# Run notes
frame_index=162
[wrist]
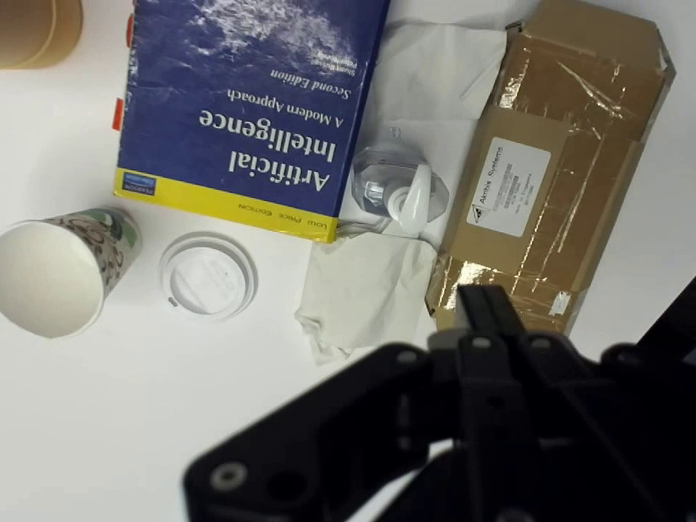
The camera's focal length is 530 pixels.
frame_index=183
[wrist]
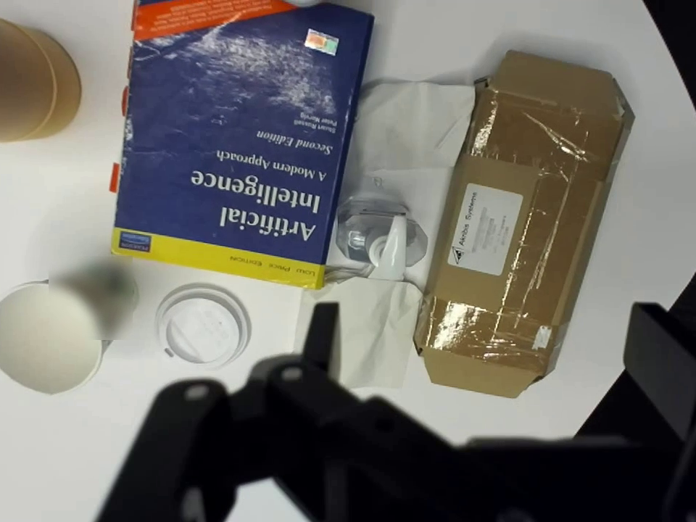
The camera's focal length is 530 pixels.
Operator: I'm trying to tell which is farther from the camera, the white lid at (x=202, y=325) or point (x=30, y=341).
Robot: the white lid at (x=202, y=325)
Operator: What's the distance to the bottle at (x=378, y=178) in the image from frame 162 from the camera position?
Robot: ~15.4 in
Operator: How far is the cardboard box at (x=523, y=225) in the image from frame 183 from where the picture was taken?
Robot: ~18.7 in
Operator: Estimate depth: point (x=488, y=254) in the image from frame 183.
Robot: ~19.1 in
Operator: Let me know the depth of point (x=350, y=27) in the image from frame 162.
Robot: ~16.3 in
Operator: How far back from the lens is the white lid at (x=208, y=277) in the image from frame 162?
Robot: ~20.0 in
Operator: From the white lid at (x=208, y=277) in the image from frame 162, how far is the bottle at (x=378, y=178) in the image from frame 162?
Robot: ~8.1 in
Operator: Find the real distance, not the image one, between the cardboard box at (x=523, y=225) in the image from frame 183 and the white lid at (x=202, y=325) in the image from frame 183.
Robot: ~12.6 in
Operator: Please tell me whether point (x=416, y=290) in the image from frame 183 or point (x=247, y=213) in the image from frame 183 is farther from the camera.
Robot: point (x=416, y=290) in the image from frame 183
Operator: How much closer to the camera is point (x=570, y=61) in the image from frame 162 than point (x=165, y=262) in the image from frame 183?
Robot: 4.3 in
